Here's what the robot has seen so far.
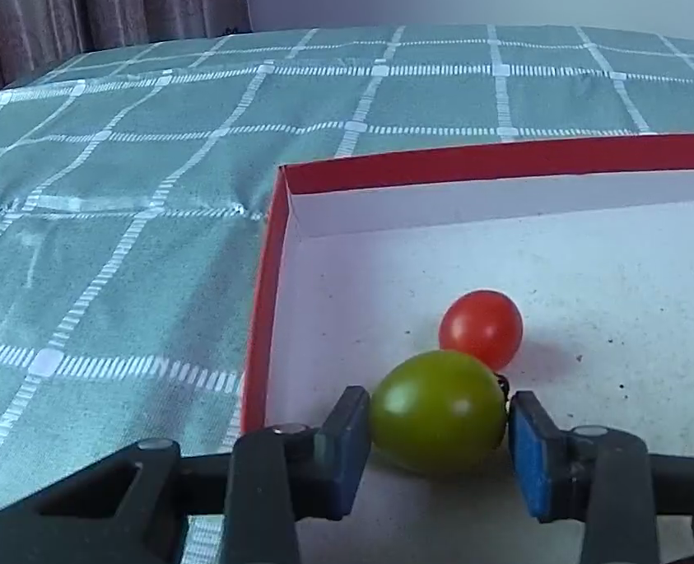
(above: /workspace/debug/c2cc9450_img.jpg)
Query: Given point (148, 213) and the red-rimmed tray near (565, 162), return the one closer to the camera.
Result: The red-rimmed tray near (565, 162).
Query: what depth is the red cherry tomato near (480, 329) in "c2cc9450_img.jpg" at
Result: ~181 mm.
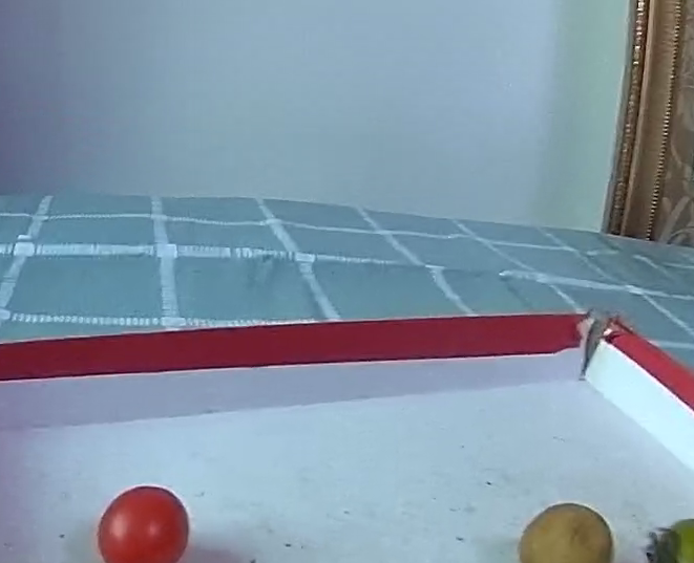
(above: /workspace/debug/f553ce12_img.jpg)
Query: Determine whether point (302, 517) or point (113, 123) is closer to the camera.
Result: Point (302, 517).
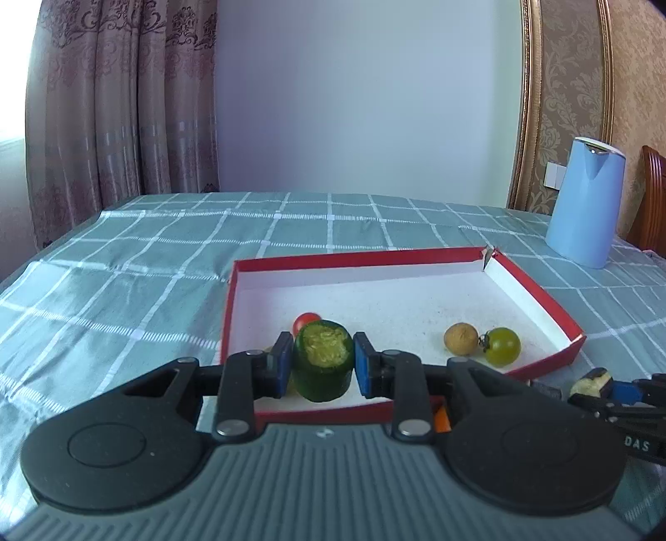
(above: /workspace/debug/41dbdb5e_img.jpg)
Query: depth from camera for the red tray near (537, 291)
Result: ~291 mm.
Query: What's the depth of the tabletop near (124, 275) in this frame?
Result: ~337 mm.
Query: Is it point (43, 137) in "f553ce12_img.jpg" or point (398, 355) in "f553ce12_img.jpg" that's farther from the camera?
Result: Point (43, 137) in "f553ce12_img.jpg".
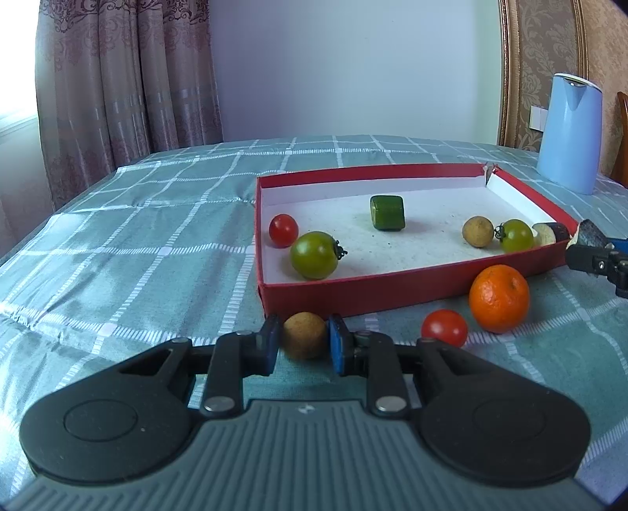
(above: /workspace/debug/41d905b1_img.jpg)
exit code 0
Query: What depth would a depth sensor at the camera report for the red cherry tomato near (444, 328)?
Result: ~143 mm.
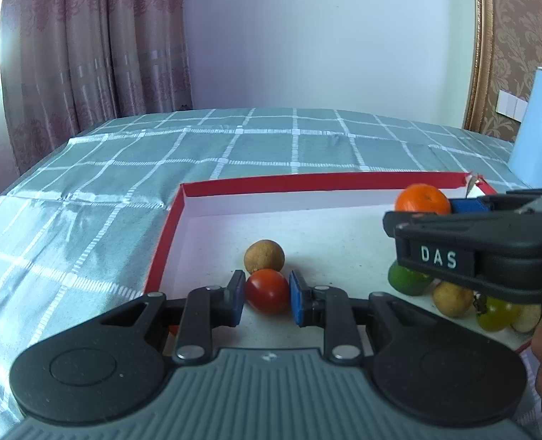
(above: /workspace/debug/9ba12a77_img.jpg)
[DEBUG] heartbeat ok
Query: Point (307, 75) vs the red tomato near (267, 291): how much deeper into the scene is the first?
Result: ~830 mm.
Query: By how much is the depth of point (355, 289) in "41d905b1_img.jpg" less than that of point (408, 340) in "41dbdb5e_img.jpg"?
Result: 101 mm.
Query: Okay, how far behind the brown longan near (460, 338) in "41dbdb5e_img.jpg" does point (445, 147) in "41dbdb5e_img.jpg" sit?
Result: ~807 mm.
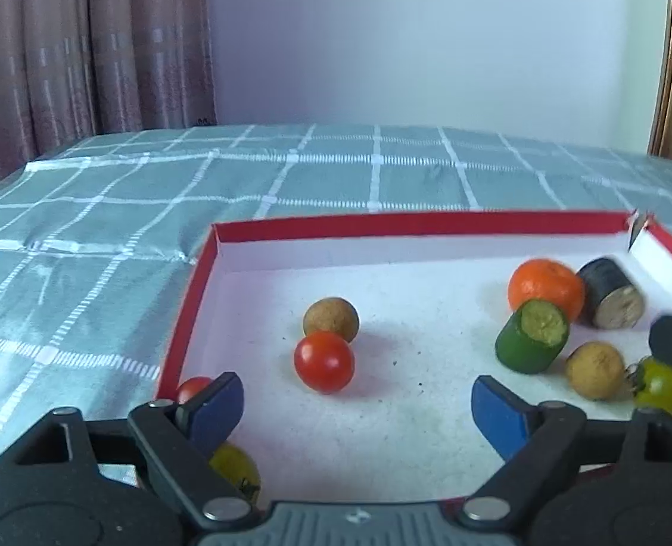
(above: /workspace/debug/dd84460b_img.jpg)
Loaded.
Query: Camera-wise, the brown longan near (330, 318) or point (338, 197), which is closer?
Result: The brown longan near (330, 318).
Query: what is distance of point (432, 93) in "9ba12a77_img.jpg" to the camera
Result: ~819 mm.
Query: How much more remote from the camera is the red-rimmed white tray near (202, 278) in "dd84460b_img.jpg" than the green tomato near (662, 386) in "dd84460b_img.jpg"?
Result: ~80 mm.
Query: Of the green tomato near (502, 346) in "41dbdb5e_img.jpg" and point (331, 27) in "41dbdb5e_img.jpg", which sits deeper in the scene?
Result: Point (331, 27) in "41dbdb5e_img.jpg".
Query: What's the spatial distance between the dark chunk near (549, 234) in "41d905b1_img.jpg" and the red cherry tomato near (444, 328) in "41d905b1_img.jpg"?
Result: ~166 mm.
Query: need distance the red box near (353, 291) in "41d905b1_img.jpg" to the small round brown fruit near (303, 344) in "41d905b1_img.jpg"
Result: ~46 mm.
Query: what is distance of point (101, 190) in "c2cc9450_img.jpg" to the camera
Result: ~332 mm.
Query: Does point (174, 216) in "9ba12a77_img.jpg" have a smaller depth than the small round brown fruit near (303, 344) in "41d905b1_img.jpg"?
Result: No.
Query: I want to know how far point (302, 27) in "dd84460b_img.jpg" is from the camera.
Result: ~1080 mm.
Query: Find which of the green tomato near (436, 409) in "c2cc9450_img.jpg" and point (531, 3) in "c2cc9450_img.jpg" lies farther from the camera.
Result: Point (531, 3) in "c2cc9450_img.jpg".
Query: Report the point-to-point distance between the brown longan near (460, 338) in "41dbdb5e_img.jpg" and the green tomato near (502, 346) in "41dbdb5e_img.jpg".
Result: ~38 mm.
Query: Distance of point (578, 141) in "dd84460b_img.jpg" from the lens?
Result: ~976 mm.
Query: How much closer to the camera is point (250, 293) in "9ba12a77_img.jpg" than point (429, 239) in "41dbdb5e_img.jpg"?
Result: 343 mm.
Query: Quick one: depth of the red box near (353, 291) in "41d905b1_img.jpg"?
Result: ~167 mm.
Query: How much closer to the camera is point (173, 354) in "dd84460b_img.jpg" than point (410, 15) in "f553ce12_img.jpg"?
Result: 949 mm.
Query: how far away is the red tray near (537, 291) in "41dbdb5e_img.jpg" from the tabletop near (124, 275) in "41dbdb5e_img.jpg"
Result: ~499 mm.
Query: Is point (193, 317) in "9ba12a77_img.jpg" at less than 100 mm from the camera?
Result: Yes.
